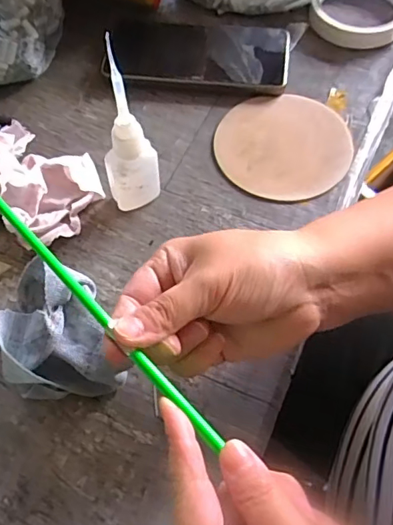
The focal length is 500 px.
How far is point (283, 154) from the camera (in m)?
0.409
